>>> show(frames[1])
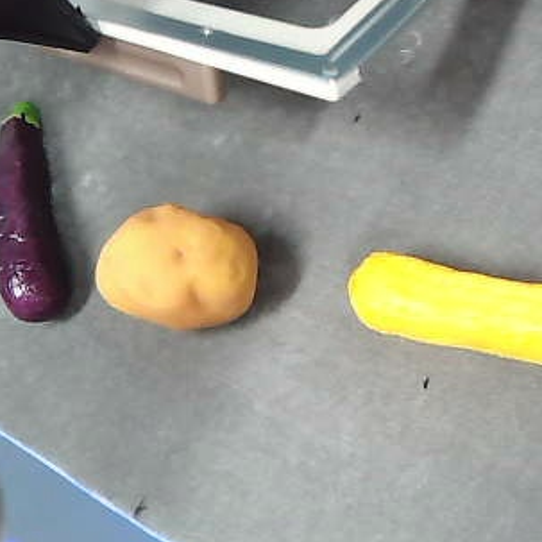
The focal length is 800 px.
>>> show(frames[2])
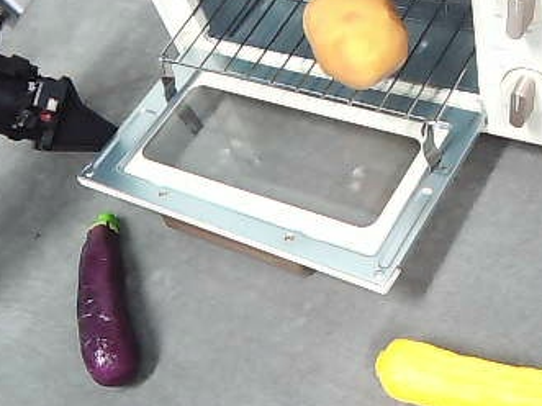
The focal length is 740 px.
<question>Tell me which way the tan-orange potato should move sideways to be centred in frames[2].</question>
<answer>left</answer>
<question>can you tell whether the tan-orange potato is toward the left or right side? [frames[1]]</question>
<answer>left</answer>
